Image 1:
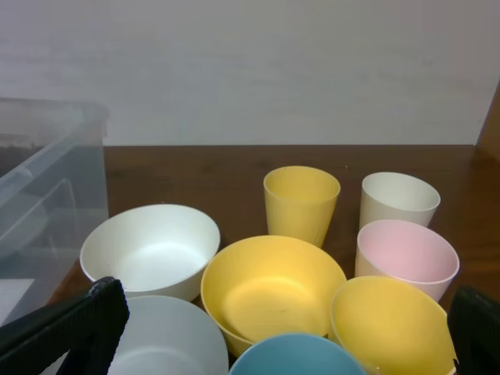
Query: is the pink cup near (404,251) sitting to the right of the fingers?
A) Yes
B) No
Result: A
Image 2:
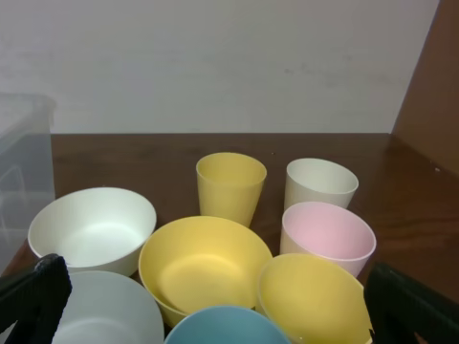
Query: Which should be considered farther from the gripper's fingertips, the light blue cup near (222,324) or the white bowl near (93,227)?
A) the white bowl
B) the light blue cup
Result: A
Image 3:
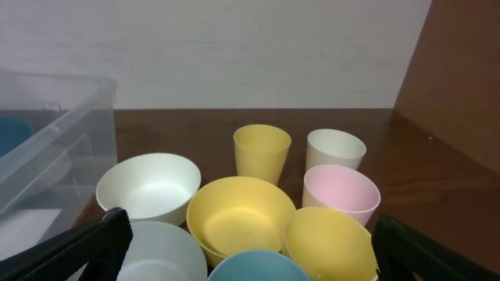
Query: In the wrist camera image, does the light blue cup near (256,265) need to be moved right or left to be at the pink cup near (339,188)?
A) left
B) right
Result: B
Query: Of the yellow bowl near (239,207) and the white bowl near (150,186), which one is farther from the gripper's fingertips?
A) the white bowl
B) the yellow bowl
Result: A
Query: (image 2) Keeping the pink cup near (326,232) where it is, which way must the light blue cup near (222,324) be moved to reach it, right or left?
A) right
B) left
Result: A
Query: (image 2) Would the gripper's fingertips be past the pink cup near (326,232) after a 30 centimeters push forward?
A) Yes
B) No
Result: A
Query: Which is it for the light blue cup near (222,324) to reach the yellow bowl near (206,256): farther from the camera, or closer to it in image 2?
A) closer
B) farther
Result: B
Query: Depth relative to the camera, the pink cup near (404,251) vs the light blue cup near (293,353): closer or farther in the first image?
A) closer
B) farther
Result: B
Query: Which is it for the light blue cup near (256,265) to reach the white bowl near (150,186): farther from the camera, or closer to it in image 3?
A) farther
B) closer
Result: A
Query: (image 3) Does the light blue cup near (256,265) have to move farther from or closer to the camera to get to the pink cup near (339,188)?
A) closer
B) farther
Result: B
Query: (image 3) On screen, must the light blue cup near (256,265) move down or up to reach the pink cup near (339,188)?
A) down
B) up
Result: B
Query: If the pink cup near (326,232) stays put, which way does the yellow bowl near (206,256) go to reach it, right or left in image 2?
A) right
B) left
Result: A
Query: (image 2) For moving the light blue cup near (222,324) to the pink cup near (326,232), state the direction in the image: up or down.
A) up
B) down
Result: A
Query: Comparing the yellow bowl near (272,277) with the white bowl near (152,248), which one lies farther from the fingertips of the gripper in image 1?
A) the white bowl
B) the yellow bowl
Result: A
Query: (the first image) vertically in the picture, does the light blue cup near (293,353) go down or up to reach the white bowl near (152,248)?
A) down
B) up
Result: B
